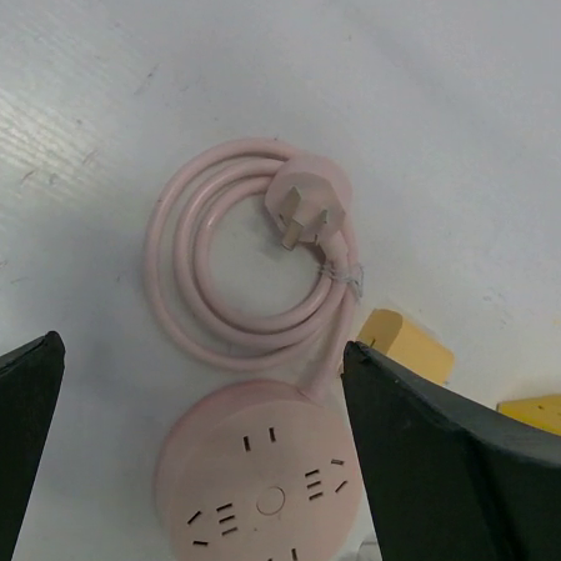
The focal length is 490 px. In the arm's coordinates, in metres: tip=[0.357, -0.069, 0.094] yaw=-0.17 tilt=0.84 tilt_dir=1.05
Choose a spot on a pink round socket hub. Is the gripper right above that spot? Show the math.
Pink round socket hub: pixel (260, 476)
Going straight down, the gripper lands at: (145, 312)
Offset right in the picture ≈ 0.046 m
Offset up in the picture ≈ -0.074 m
Picture right, in the arm's axes = (cos(yaw), sin(yaw)) = (cos(-0.17), sin(-0.17)) = (0.986, -0.169)
Picture up, in the arm's axes = (-sin(yaw), cos(yaw)) = (0.169, 0.986)
Move = offset right × picture right + offset up × picture up = 0.046 × (0.986, -0.169) + (-0.074) × (0.169, 0.986) = (0.033, -0.081) m
Goal = tip + move = (0.357, -0.069) + (0.033, -0.081) = (0.390, -0.150) m
Distance to move = √(0.033² + (-0.081)²) = 0.087 m
Lined up (within 0.02 m)? 0.087 ≥ 0.02, so no
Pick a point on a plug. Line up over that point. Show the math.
Plug: pixel (310, 191)
Going straight down, the gripper lands at: (145, 312)
Offset right in the picture ≈ 0.063 m
Offset up in the picture ≈ 0.054 m
Picture right, in the arm's axes = (cos(yaw), sin(yaw)) = (cos(-0.17), sin(-0.17)) = (0.986, -0.169)
Picture up, in the arm's axes = (-sin(yaw), cos(yaw)) = (0.169, 0.986)
Move = offset right × picture right + offset up × picture up = 0.063 × (0.986, -0.169) + 0.054 × (0.169, 0.986) = (0.071, 0.043) m
Goal = tip + move = (0.357, -0.069) + (0.071, 0.043) = (0.428, -0.026) m
Distance to move = √(0.071² + 0.043²) = 0.083 m
Lined up already (within 0.02 m)? 0.083 ≥ 0.02, so no
